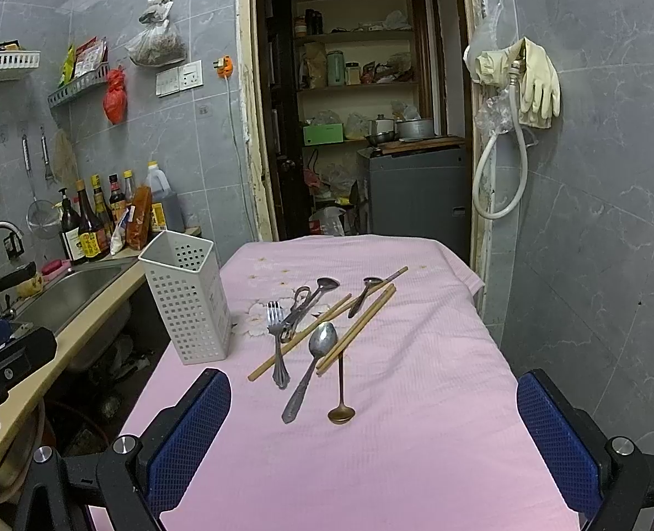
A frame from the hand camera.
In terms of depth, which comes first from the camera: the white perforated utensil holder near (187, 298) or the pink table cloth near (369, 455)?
I'd say the pink table cloth.
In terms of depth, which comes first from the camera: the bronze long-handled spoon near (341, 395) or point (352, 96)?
I'd say the bronze long-handled spoon near (341, 395).
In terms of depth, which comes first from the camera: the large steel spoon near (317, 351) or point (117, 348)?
I'd say the large steel spoon near (317, 351).
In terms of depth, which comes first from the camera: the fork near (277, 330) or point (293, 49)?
I'd say the fork near (277, 330).
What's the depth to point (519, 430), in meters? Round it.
Depth: 0.27 m.
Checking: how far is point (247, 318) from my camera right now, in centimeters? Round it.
That's 54 cm.
